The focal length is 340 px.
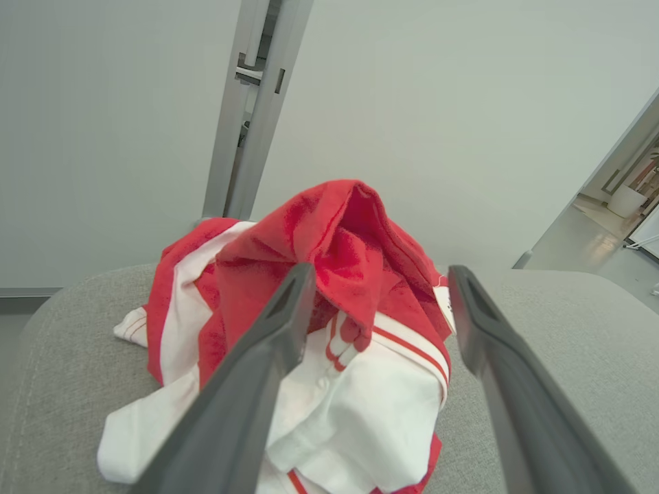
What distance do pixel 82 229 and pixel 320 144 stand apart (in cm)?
39.0

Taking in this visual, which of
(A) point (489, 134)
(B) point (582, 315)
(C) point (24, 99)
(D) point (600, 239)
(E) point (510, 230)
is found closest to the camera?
(C) point (24, 99)

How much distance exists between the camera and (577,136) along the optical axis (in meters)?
0.80

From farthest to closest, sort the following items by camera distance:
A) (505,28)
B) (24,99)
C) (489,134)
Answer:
1. (489,134)
2. (505,28)
3. (24,99)

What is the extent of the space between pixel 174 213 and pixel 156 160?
94 millimetres

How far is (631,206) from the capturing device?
127.36 inches

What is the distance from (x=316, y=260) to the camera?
0.409 feet

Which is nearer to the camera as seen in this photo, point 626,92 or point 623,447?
point 623,447

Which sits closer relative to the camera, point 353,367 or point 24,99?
point 353,367

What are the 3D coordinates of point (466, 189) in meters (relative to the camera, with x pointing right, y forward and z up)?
(0.332, 0.784, 0.139)

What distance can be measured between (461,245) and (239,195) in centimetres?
62.7

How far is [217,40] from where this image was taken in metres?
0.45

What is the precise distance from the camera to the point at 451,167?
2.369 ft

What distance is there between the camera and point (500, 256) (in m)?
1.04

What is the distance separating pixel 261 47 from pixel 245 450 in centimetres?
52.3

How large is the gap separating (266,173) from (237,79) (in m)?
0.15

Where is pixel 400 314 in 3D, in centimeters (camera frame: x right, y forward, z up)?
(3.3, 15.4, -3.2)

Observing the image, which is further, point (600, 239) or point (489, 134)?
point (600, 239)

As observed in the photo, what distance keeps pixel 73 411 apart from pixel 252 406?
0.674ft

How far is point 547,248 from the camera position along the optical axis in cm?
210.1

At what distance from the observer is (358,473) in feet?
0.49

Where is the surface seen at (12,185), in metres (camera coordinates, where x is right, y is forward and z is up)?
(-0.416, 0.473, 0.081)

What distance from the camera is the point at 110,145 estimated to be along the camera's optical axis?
484 millimetres
